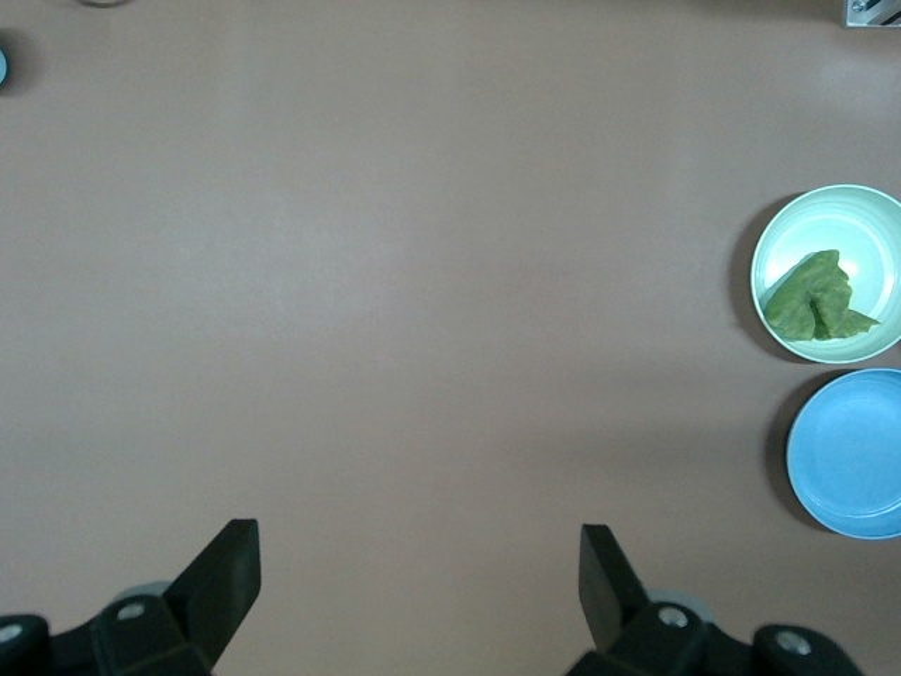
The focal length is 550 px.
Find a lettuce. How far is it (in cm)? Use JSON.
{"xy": [817, 297], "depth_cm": 60.7}
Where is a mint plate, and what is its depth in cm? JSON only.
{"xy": [846, 221], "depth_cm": 61.7}
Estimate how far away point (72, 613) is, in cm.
66.2
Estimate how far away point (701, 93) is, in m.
0.617
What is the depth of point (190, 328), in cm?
64.1
